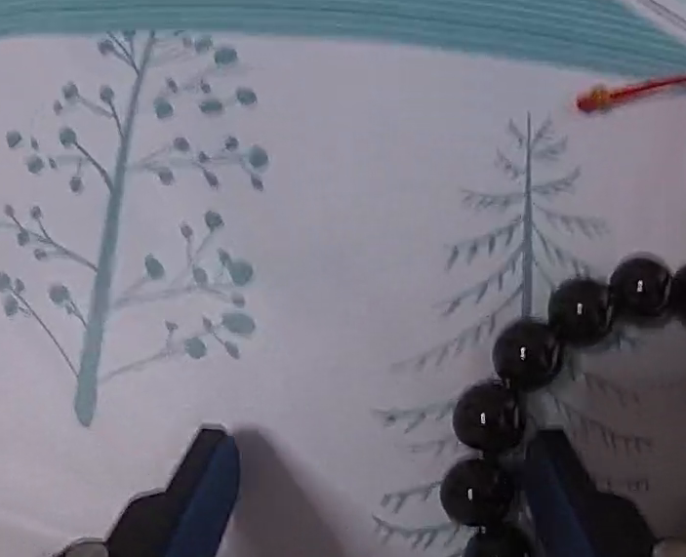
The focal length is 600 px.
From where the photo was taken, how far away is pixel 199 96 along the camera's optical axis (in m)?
0.150

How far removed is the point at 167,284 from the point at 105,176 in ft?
0.116

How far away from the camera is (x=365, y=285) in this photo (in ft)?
0.443

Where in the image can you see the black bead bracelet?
(633, 290)

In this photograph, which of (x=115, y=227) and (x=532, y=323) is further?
(x=115, y=227)

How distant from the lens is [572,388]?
12.6 centimetres

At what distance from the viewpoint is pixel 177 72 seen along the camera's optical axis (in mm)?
152

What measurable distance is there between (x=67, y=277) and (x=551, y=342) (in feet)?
0.380

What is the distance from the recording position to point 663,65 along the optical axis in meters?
0.145

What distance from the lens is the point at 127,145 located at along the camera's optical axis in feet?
0.484

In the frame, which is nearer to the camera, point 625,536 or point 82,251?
point 625,536

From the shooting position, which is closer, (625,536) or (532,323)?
(625,536)

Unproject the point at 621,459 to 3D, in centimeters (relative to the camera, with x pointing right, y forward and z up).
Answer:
(6.3, 12.2, -4.2)

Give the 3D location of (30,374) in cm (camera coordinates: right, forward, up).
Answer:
(-7.9, 13.5, -2.4)

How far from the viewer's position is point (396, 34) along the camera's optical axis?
15.1 cm

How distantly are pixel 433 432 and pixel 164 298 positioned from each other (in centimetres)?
6.9

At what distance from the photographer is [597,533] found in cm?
8.0

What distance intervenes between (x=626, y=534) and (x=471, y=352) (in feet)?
0.191
